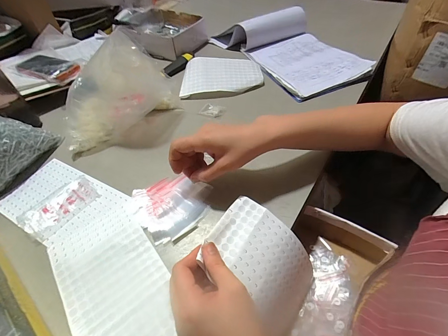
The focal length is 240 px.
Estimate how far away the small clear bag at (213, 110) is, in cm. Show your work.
Opposite edges: (201, 108), (223, 113)
Actual size: about 5.0 cm
Size in pixels = sqrt((223 - 201)^2 + (113 - 108)^2) = 23 px
Depth = focal length * actual size / size in pixels = 240 * 5.0 / 23 = 52.2 cm
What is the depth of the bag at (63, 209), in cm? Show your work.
Opposite edges: (25, 231), (92, 184)
Actual size: about 13.8 cm
Size in pixels = sqrt((92 - 25)^2 + (231 - 184)^2) = 82 px
Depth = focal length * actual size / size in pixels = 240 * 13.8 / 82 = 40.4 cm
